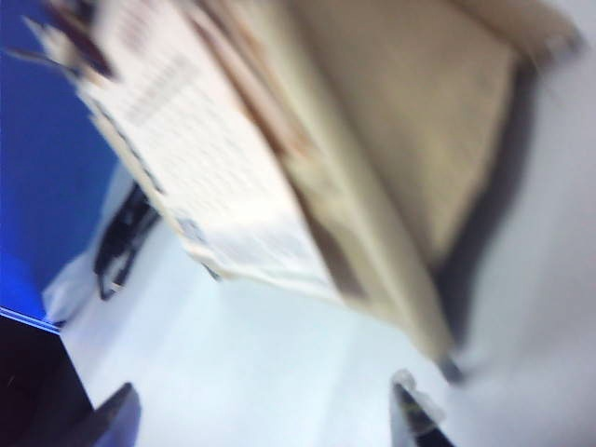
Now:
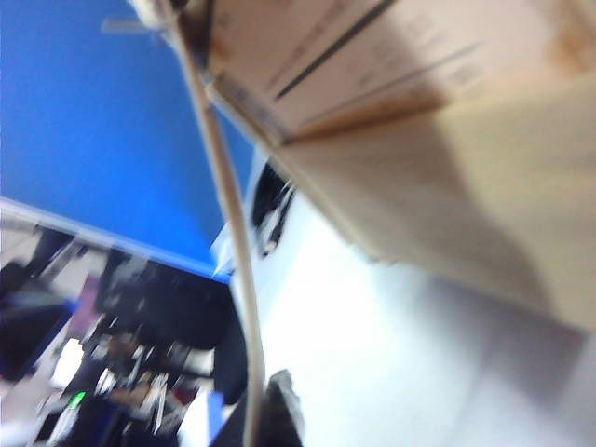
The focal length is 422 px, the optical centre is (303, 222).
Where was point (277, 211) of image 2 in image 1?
[125, 255]
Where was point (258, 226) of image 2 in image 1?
[101, 271]
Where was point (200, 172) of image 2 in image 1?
[41, 215]
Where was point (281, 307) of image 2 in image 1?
[124, 337]
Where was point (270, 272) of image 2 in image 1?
[113, 310]
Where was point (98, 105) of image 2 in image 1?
out of view
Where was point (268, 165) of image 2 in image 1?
[120, 212]
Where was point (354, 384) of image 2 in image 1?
[194, 371]
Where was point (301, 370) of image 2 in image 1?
[142, 382]
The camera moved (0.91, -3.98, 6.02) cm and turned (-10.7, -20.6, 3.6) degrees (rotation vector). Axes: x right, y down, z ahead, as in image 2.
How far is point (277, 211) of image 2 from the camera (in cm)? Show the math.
Same point in image 1: (125, 255)
Lens distortion: small
Without the rotation = (125, 255) rotated by (10.7, 20.6, -3.6) degrees = (286, 181)
Shift in y = 181 − 211 = -30 px
Pixels from centre = 181 − 222 = -41 px
Depth = (focal length × move down − pixels from centre × move ahead) / shift = (422 × (-3.98) − (-41) × 6.02) / (-30) = (-1679.56 − (-246.82)) / (-30) = -1432.74 / (-30) = 47.8 cm
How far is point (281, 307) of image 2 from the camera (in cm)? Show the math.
Same point in image 1: (124, 337)
Lens distortion: small
Without the rotation = (124, 337) rotated by (10.7, 20.6, -3.6) degrees = (293, 255)
Shift in y = 255 − 307 = -52 px
Pixels from centre = 255 − 222 = 33 px
Depth = (focal length × move down − pixels from centre × move ahead) / shift = (422 × (-3.98) − 33 × 6.02) / (-52) = (-1679.56 − 198.66) / (-52) = -1878.22 / (-52) = 36.1 cm
